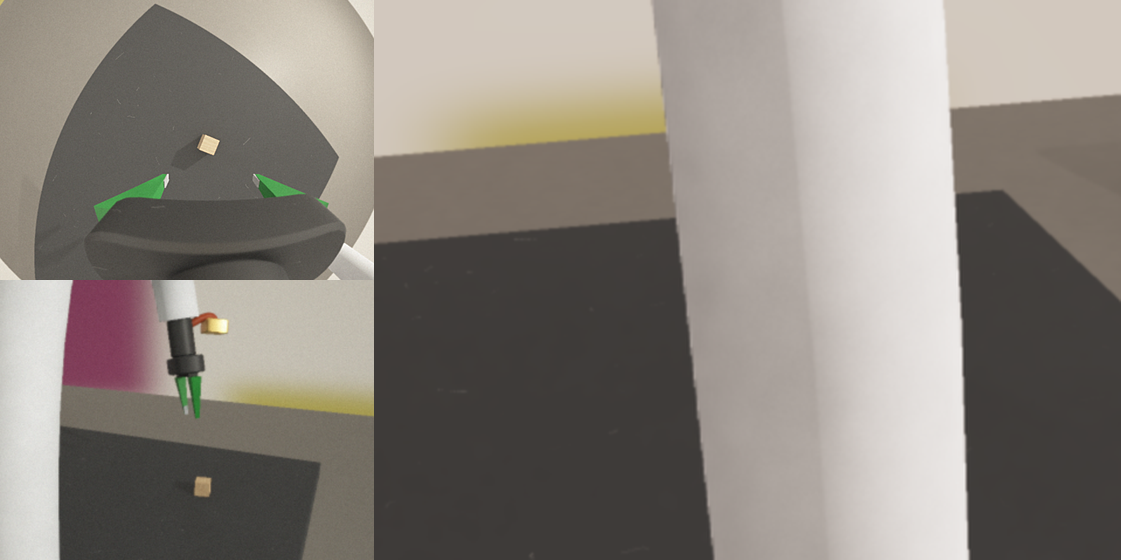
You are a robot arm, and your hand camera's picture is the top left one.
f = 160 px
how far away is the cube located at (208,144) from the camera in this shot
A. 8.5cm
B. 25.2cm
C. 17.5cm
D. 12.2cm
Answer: B
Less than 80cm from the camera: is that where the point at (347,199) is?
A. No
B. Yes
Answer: A
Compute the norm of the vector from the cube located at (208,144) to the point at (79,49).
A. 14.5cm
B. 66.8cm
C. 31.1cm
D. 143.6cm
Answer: D
